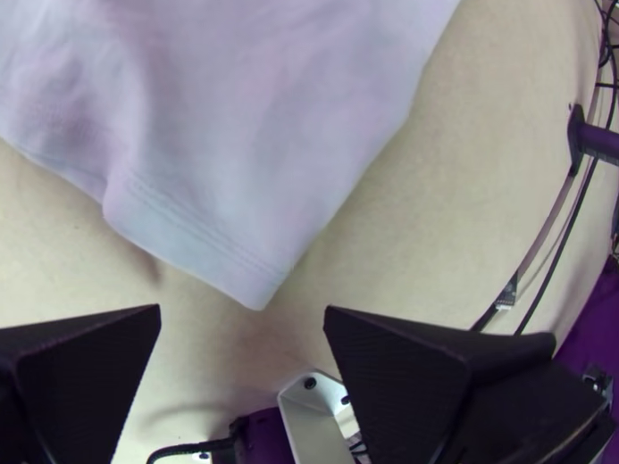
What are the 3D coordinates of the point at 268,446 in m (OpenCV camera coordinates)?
(-0.016, 0.114, 0.135)

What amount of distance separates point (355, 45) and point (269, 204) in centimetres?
7.3

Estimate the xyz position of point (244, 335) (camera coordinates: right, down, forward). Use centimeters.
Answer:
(-2.9, 4.8, 13.6)

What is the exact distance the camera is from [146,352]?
87mm

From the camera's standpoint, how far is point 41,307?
3.76 inches

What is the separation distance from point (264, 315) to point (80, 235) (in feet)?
0.284

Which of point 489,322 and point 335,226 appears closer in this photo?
point 335,226

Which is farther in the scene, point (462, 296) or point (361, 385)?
point (462, 296)

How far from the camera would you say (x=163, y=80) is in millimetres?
86

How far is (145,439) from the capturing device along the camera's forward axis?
0.482 ft

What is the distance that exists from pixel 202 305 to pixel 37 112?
0.104 metres

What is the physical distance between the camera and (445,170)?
5.64 inches

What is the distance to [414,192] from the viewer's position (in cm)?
14.1

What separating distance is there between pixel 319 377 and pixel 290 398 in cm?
2.1

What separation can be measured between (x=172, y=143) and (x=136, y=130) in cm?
1.4

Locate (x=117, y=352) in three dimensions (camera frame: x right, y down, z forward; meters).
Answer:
(-0.050, 0.034, 0.067)

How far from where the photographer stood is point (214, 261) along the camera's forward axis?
11.8 centimetres

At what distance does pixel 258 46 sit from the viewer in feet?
0.306

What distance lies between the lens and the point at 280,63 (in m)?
0.098

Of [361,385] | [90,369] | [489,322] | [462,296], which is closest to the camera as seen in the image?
[90,369]

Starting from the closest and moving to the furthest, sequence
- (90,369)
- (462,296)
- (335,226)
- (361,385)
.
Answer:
(90,369) → (361,385) → (335,226) → (462,296)

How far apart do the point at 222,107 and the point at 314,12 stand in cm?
5.2
